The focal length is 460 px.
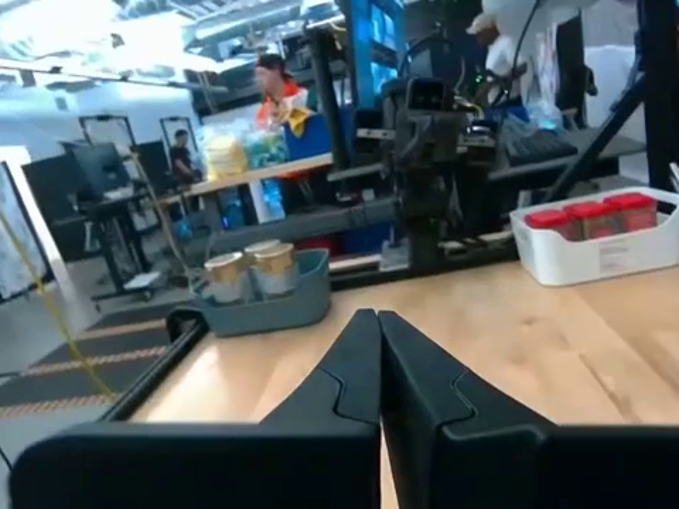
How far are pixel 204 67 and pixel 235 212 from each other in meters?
3.178

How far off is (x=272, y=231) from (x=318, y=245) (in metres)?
0.260

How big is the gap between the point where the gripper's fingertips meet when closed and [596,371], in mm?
388

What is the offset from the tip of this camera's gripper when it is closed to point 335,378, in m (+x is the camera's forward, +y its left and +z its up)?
(-0.038, 0.009, 0.001)

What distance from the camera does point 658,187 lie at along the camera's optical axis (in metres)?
0.682

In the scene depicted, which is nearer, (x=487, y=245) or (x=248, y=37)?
(x=487, y=245)

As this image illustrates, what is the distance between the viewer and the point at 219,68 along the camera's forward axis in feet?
17.011

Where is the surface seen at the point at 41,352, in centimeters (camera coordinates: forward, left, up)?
(349.8, 231.9, -76.5)

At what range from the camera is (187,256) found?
473.3 cm

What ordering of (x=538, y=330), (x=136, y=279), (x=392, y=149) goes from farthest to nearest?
(x=136, y=279) → (x=392, y=149) → (x=538, y=330)

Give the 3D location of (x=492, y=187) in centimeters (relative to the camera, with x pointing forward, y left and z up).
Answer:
(115.6, -38.5, 16.9)

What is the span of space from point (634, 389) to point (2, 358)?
439.3cm

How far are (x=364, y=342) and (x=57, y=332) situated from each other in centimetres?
457.0

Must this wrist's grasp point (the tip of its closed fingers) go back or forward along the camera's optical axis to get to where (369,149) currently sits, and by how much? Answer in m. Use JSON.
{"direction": "forward", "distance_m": 0.478}

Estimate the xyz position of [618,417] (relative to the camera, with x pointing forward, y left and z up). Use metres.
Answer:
(0.352, -0.215, -0.126)

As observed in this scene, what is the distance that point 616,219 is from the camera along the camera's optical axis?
0.597 metres

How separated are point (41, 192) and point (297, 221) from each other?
13.787 feet

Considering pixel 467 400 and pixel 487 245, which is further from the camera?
pixel 487 245

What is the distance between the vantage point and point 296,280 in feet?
2.197

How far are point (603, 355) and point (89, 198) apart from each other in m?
4.412

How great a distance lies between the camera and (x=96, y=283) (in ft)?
15.986

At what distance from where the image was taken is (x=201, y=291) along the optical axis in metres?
0.692

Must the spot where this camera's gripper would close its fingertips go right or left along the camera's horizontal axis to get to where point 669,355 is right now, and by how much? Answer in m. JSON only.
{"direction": "right", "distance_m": 0.288}

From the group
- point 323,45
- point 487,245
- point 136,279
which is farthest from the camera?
point 136,279

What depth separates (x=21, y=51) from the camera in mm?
4593

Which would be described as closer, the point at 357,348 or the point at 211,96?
the point at 357,348

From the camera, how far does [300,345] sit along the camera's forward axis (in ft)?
2.011
